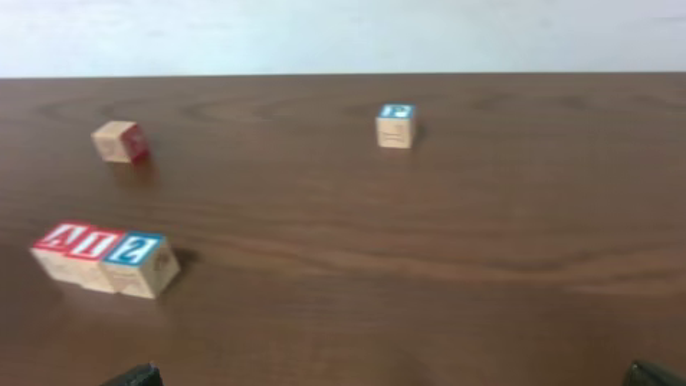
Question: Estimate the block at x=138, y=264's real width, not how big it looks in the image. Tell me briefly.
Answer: roughly 0.039 meters

